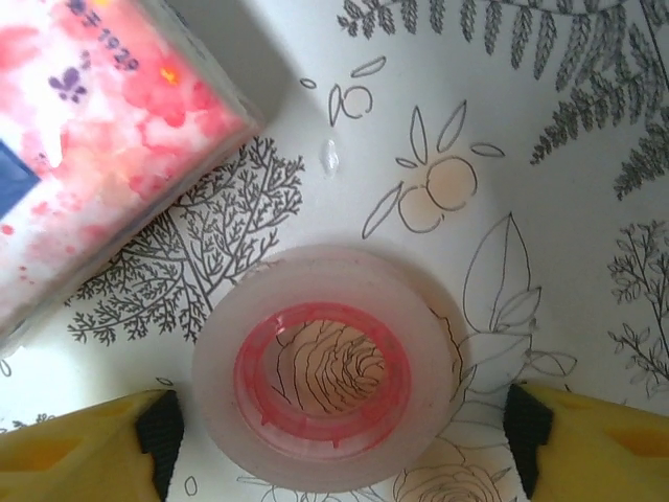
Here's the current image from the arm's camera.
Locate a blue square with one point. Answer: (13, 180)
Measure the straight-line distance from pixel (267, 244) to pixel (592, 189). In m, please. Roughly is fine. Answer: 0.07
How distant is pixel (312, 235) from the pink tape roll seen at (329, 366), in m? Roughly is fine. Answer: 0.03
